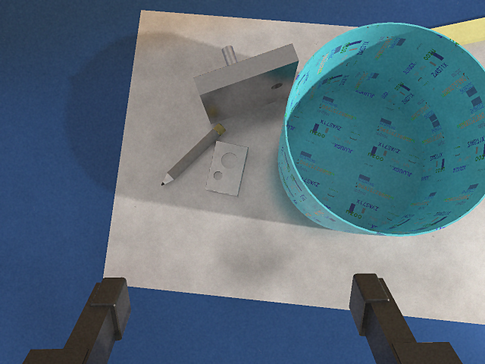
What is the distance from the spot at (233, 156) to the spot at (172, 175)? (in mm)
84
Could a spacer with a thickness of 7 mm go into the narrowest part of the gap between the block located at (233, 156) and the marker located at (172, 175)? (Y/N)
N
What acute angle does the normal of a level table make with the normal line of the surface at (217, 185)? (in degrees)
0
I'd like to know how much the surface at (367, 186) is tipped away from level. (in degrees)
0
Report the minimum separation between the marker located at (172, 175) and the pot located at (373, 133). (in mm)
75
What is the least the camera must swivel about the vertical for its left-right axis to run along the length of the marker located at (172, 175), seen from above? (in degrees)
44
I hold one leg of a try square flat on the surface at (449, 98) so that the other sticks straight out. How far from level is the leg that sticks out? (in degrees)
1
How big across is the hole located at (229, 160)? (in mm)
22
